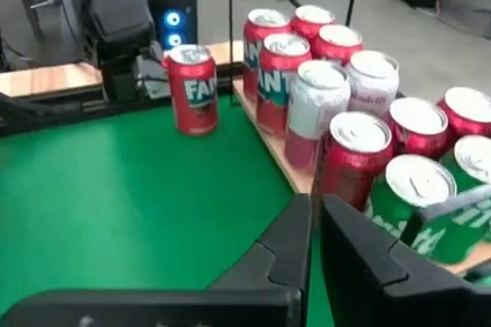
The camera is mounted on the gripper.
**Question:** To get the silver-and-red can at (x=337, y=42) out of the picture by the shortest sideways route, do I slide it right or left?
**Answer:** right

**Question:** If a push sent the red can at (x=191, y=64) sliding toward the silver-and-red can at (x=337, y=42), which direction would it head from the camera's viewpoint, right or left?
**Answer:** right

